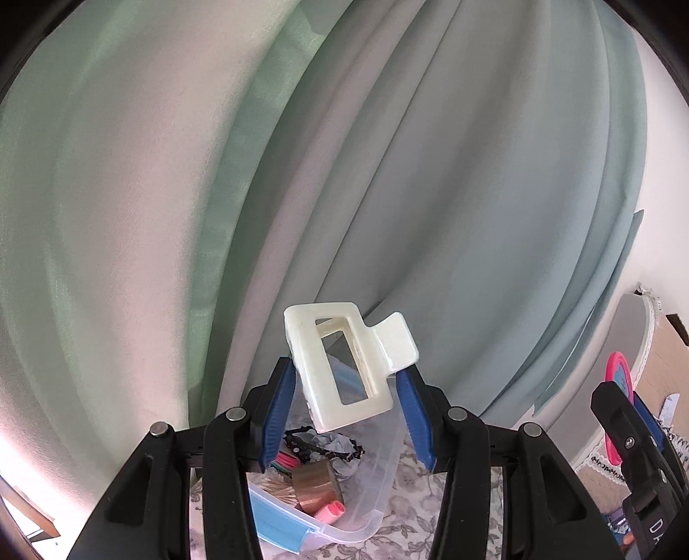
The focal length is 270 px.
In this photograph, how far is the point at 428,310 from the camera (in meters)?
0.491

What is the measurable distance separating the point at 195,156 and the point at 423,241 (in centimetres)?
41.8

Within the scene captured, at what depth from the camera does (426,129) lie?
399mm

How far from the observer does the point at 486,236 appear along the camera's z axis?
0.420 metres

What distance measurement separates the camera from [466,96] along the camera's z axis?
370 millimetres

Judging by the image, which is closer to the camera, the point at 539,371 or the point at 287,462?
the point at 287,462

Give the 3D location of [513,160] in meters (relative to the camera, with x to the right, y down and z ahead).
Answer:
(0.310, -0.245, 0.356)

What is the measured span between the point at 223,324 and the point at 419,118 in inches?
19.79

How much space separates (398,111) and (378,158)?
0.099 meters

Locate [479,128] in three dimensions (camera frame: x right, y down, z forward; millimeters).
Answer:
(266, -327, 385)

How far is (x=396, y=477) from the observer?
0.433 meters

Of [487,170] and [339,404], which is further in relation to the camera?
[487,170]

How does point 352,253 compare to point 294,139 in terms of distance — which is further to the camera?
point 352,253

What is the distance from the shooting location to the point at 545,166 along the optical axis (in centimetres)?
35.0

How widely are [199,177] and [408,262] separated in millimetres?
414

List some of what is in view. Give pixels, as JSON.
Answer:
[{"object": "blue handle", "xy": [278, 520]}]

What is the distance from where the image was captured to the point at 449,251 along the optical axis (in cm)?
44.2

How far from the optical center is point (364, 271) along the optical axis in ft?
1.649
